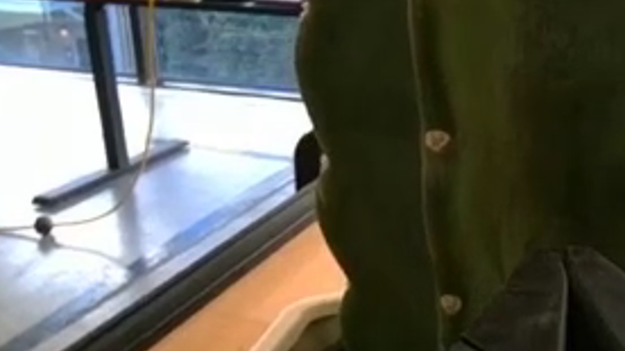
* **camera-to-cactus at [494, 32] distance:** 0.10 m.
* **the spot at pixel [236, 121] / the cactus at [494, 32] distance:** 3.83 m.
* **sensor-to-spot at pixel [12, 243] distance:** 2.76 m.
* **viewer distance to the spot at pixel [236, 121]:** 3.91 m.
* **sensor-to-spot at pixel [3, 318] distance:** 2.30 m.
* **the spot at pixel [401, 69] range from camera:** 0.12 m.
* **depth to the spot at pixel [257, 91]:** 4.09 m.
